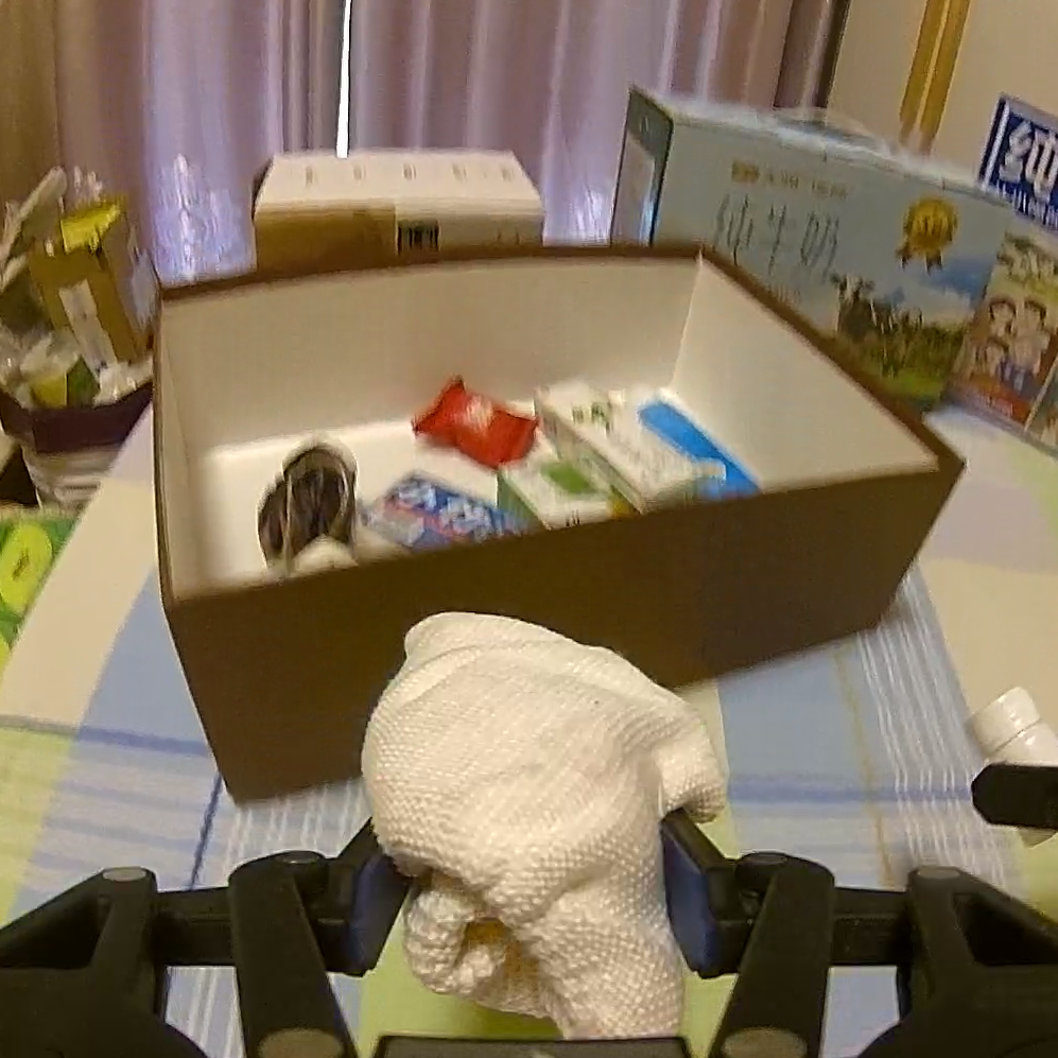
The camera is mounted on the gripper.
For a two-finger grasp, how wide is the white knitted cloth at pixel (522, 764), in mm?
Close to 48 mm.
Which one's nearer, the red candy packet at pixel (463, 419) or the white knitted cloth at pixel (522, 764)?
The nearer one is the white knitted cloth.
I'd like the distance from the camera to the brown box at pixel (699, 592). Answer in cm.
About 31.8 cm.
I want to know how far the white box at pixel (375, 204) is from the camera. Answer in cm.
Roughly 42.6 cm from the viewpoint.
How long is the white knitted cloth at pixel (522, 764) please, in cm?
7.4 cm, roughly.
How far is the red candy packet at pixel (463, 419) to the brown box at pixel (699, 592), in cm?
I get 21.1 cm.
